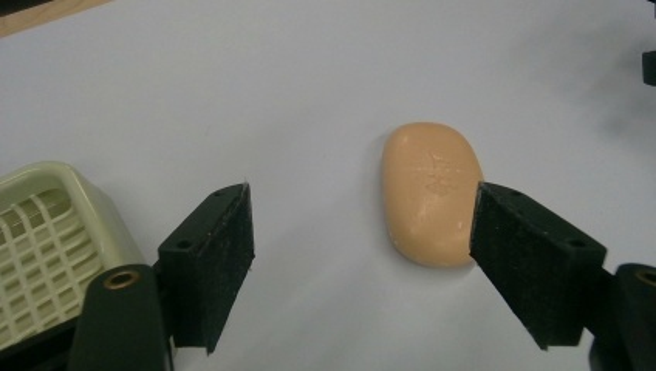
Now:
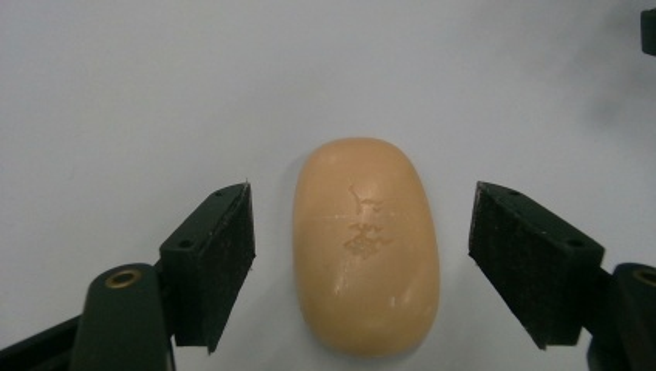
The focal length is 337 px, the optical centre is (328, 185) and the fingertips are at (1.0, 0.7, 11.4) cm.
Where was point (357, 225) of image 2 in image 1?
[433, 175]
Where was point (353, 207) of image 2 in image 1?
[430, 164]
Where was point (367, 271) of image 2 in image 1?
[442, 204]
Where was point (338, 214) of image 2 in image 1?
[420, 167]
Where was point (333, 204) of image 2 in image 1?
[416, 161]
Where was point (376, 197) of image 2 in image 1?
[446, 159]
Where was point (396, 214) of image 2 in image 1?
[461, 171]
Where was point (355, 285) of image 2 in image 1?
[434, 212]
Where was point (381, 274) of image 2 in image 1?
[452, 207]
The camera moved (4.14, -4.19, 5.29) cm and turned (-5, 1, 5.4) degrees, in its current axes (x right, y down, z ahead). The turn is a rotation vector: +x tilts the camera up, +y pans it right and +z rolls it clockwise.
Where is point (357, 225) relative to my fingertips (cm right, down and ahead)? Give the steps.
In image 1: (433, 175)
Lens distortion: small
With the camera's turn undone = (433, 175) rotated by (5, -1, -5.4) degrees = (425, 136)
Parallax in y = 136 − 225 = -89 px
Pixels from centre = 136 − 185 = -49 px
Depth = (focal length × move down − pixels from centre × move ahead) / parallax = (337 × (-4.19) − (-49) × 5.29) / (-89) = (-1412.03 − (-259.21)) / (-89) = -1152.82 / (-89) = 13.0 cm
Right of the camera = (x − centre x) × depth / focal length = (357 − 328) × 13.0 / 337 = 1.1 cm
Down from the camera = (y − centre y) × depth / focal length = (225 − 185) × 13.0 / 337 = 1.5 cm
Offset = (right, down, depth) − fingertips = (1.1, 1.5, 13.0) − (1.0, 0.7, 11.4) = (0.1, 0.8, 1.6) cm
If I closed now, would that point be between the fingertips? maybe
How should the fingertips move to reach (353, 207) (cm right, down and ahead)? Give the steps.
In image 1: (430, 164)
Lens distortion: small
With the camera's turn undone = (430, 164) rotated by (5, -1, -5.4) degrees = (421, 125)
Parallax in y = 125 − 207 = -82 px
Pixels from centre = 125 − 185 = -60 px
Depth = (focal length × move down − pixels from centre × move ahead) / parallax = (337 × (-4.19) − (-60) × 5.29) / (-82) = (-1412.03 − (-317.4)) / (-82) = -1094.63 / (-82) = 13.3 cm
Right of the camera = (x − centre x) × depth / focal length = (353 − 328) × 13.3 / 337 = 1.0 cm
Down from the camera = (y − centre y) × depth / focal length = (207 − 185) × 13.3 / 337 = 0.9 cm
Offset = (right, down, depth) − fingertips = (1.0, 0.9, 13.3) − (1.0, 0.7, 11.4) = (0.0, 0.2, 1.9) cm
If I closed now, would that point be between the fingertips? no
